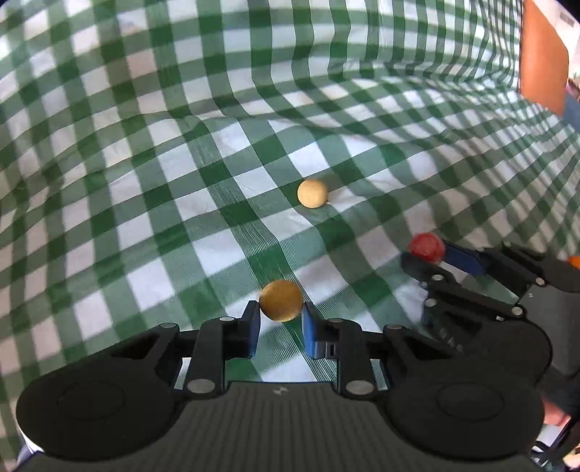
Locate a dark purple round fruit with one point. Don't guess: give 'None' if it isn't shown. None
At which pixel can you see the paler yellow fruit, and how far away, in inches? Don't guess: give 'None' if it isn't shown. (313, 193), 8.9 in
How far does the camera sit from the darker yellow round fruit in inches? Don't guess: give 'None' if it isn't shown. ~5.6 in
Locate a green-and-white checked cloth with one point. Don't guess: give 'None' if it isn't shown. (181, 163)
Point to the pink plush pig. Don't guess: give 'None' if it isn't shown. None
